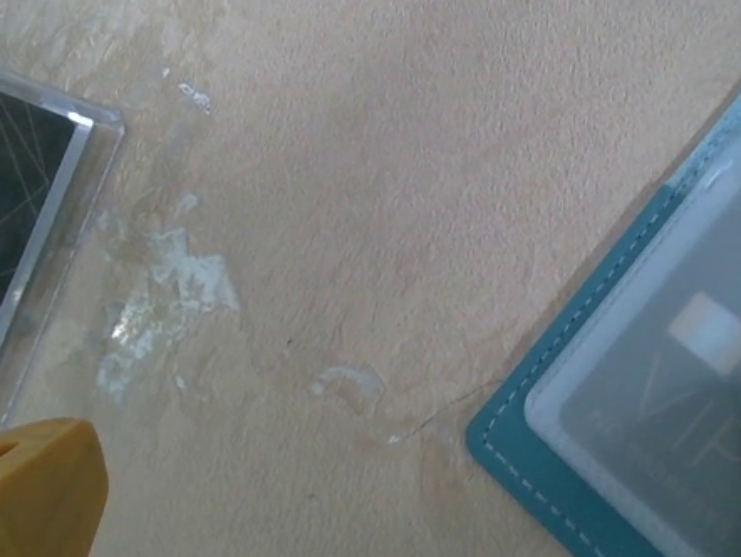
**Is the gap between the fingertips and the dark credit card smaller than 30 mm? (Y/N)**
N.

